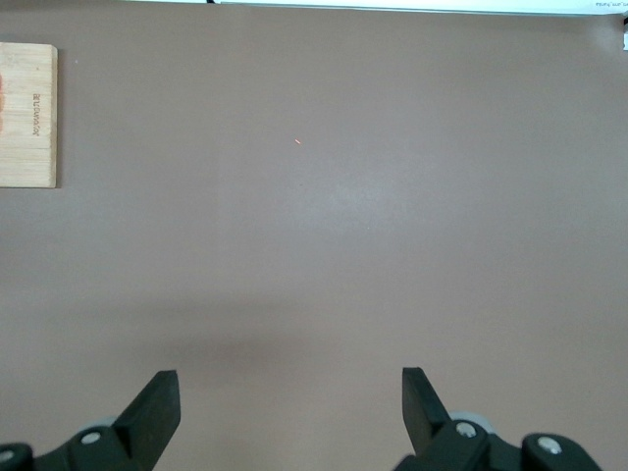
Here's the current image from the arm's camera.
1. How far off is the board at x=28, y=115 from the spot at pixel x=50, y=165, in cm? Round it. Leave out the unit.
9
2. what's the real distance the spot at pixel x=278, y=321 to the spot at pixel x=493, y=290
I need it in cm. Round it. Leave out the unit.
39
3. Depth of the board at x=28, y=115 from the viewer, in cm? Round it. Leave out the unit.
63
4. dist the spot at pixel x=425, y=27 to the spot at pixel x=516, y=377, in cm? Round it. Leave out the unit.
65
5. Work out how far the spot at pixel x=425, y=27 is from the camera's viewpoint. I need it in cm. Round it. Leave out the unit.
67
